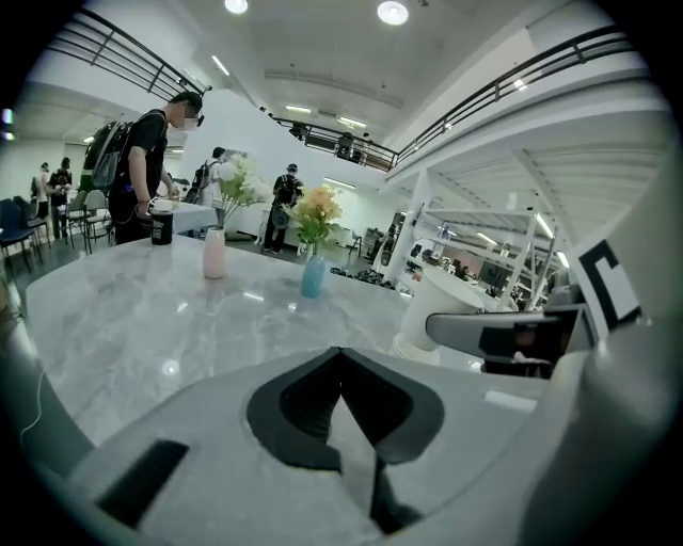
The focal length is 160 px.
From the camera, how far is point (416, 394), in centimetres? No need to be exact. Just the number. 5
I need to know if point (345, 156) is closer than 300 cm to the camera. no
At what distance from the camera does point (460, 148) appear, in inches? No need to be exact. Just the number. 63
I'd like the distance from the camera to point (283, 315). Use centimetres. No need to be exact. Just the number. 33
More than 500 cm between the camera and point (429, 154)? no
